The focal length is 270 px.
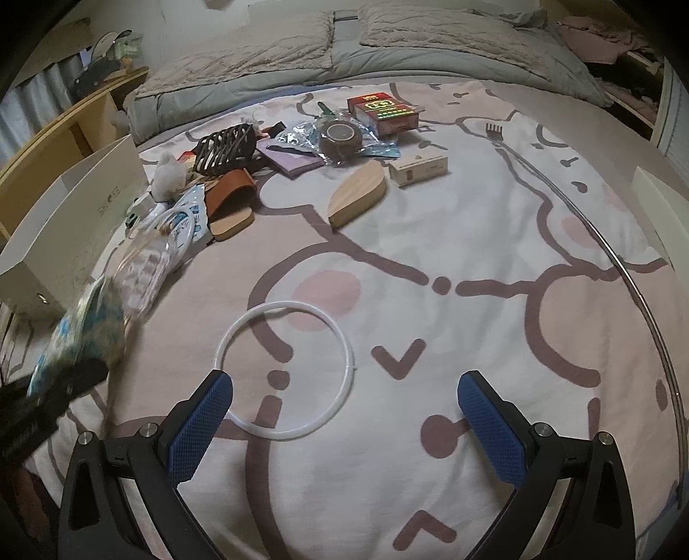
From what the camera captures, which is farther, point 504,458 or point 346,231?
point 346,231

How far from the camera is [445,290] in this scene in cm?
15.6

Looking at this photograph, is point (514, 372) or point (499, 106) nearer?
point (514, 372)

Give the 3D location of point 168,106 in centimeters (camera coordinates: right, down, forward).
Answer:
(-56.6, -60.4, 53.6)

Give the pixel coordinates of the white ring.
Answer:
[284,371]

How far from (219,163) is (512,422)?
317 millimetres

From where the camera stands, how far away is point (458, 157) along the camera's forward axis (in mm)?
241

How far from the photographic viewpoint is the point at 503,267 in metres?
0.16

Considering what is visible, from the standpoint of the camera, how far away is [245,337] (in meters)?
0.15

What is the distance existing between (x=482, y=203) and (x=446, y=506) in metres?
0.22

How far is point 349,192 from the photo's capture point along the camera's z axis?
0.20 metres

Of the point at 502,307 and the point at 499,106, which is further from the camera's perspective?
the point at 499,106

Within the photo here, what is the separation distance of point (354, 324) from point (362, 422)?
2.20 inches

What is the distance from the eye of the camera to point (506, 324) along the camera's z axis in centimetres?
13.6

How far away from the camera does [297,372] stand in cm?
13.8

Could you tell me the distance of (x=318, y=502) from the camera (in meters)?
0.10

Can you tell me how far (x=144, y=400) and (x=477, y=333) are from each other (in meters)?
0.22

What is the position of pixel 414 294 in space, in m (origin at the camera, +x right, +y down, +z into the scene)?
(0.041, -0.001, 0.157)
